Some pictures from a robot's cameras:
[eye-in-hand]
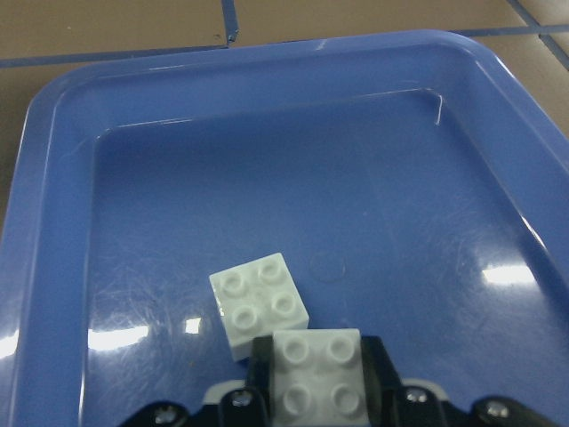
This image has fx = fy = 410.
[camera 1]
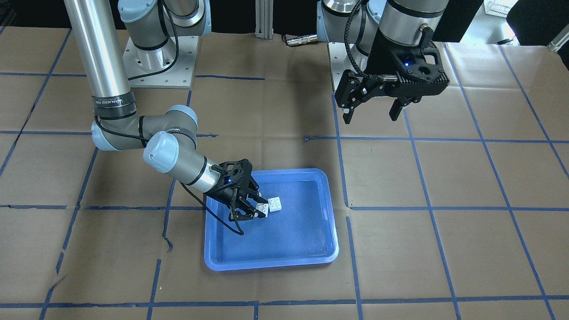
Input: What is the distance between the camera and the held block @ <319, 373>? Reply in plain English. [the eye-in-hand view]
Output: Estimated at 14.5 cm.
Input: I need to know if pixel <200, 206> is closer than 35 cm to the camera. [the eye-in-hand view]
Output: Yes
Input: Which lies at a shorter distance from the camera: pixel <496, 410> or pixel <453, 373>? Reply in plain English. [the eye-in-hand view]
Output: Pixel <496, 410> is closer.
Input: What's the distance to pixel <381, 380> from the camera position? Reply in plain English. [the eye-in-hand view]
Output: That's 12.4 cm.
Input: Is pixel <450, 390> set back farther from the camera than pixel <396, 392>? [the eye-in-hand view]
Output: Yes
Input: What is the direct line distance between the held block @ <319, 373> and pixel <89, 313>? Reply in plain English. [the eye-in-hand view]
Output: approx 10.4 cm
